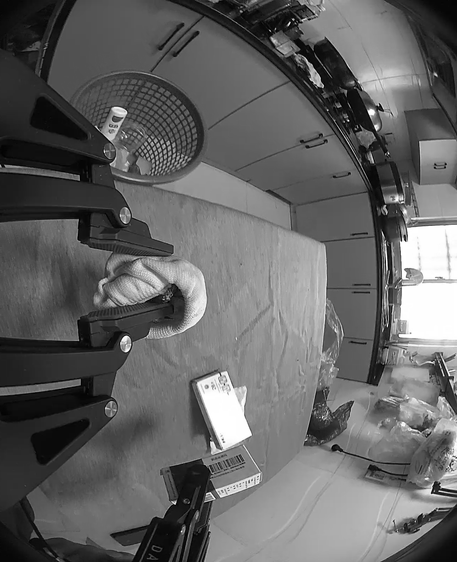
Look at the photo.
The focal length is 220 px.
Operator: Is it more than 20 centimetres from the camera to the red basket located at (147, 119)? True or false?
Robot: True
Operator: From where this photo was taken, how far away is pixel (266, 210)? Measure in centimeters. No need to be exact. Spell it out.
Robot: One hundred fifty-seven centimetres
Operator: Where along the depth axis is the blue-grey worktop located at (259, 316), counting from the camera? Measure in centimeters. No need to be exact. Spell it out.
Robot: Thirty-six centimetres
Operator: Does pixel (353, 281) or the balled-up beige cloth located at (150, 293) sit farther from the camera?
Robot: Pixel (353, 281)
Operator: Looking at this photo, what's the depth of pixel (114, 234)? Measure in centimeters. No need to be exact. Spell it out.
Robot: Seven centimetres
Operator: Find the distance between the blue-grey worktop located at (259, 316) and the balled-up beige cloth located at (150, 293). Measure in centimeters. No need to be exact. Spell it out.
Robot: Twenty-eight centimetres
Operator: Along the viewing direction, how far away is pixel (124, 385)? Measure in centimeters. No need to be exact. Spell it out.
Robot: Twenty centimetres
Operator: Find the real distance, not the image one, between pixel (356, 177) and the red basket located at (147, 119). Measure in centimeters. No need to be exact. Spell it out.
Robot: One hundred thirty-six centimetres
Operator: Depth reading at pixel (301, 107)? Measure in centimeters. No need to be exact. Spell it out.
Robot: Sixty-two centimetres
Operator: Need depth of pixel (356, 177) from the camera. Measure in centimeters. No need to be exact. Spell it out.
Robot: One hundred eleven centimetres
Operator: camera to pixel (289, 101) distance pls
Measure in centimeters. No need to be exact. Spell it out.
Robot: Sixty centimetres
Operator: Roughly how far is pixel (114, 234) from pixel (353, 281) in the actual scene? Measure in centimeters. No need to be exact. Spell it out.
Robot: One hundred sixty-four centimetres
